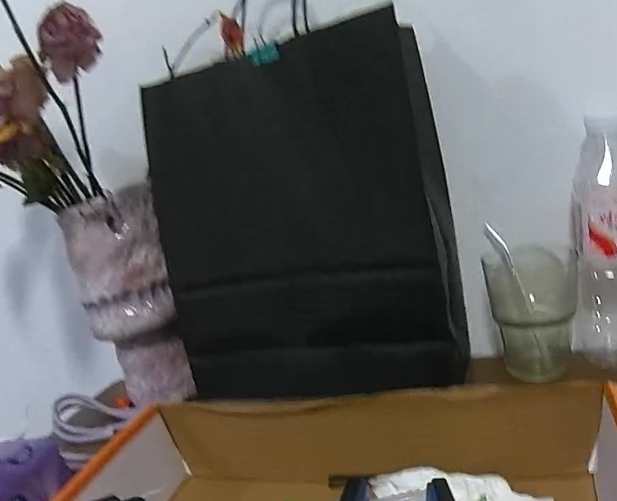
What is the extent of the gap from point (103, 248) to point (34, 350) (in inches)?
17.30

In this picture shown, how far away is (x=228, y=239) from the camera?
449mm

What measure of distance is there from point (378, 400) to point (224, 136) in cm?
25.9

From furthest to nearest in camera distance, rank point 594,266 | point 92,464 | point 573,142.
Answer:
point 573,142 > point 594,266 > point 92,464

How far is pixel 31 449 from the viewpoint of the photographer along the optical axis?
357mm

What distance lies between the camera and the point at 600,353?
412 millimetres

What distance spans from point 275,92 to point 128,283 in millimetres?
237

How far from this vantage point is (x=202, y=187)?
44.9 centimetres

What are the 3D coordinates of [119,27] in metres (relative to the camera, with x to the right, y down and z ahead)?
(-0.241, -0.288, 0.570)

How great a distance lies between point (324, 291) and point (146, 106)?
243 mm

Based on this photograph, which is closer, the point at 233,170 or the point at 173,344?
the point at 233,170

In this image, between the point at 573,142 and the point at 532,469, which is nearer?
the point at 532,469

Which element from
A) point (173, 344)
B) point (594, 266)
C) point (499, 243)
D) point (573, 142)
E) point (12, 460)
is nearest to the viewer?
point (12, 460)

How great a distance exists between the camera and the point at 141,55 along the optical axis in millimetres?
568

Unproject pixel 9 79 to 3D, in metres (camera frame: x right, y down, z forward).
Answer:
(-0.269, -0.167, 0.386)

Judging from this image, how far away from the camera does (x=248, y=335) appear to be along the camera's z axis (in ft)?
1.512

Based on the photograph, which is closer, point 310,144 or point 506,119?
point 310,144

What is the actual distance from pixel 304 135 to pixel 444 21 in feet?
0.593

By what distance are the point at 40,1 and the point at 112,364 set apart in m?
0.556

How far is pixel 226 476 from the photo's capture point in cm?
37.4

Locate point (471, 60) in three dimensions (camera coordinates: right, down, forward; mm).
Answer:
(141, -183, 439)

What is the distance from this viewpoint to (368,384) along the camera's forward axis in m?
0.421

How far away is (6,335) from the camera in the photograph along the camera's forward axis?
825mm
